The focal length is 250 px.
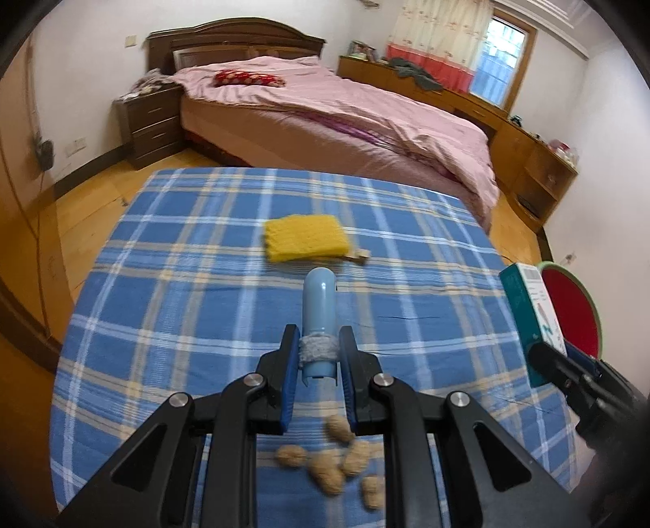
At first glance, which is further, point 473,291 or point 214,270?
point 473,291

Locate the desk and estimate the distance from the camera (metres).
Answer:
[170,293], 0.197 metres

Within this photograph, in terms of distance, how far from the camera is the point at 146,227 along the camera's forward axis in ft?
0.793

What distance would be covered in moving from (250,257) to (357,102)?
1256 millimetres

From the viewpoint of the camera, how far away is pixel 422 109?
4.762 feet

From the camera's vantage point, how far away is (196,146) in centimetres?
141.3

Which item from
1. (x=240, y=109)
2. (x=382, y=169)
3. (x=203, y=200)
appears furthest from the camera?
(x=240, y=109)

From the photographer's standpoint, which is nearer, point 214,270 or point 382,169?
point 214,270

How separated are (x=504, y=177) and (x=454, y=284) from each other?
9.604ft

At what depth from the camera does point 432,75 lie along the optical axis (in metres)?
2.253

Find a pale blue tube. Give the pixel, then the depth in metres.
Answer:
(319, 320), 0.114 metres

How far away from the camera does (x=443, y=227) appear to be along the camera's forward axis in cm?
34.4

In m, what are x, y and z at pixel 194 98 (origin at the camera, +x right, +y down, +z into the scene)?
(-0.774, -1.031, 1.105)

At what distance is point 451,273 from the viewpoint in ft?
0.912

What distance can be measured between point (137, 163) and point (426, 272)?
1.797m

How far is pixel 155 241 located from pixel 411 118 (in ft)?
4.323

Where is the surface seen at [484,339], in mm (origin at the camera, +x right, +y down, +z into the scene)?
(175, 77, 221)

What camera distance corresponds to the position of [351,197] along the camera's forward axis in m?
0.345

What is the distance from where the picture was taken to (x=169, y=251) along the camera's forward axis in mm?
227
